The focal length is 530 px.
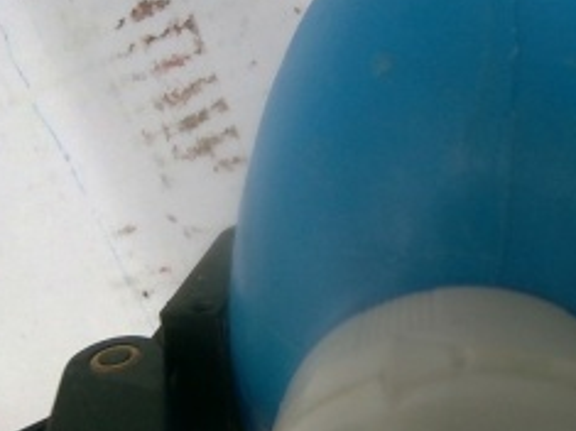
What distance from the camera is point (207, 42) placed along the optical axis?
8.36 inches

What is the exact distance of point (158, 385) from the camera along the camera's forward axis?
7.8 centimetres

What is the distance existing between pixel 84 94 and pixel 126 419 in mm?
185

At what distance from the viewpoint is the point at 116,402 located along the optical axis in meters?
0.07

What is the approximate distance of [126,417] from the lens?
0.236 ft

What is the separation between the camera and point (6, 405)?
29.2cm

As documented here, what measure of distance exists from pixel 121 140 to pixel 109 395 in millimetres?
172

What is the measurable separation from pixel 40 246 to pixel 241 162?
0.338ft

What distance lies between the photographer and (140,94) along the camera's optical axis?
0.736 ft

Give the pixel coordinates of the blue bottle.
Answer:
[474,135]

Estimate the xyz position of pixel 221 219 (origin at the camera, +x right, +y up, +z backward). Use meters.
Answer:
(-0.028, -0.002, -0.236)

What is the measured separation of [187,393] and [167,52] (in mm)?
160

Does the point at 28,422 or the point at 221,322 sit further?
the point at 28,422

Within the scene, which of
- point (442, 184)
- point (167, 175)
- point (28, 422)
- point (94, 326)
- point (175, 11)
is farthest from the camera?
point (28, 422)

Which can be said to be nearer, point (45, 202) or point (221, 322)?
point (221, 322)

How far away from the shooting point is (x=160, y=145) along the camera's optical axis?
0.754 feet

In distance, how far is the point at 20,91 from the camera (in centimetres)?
23.4

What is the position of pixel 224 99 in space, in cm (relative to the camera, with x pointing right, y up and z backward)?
(-2.5, 4.6, -21.8)
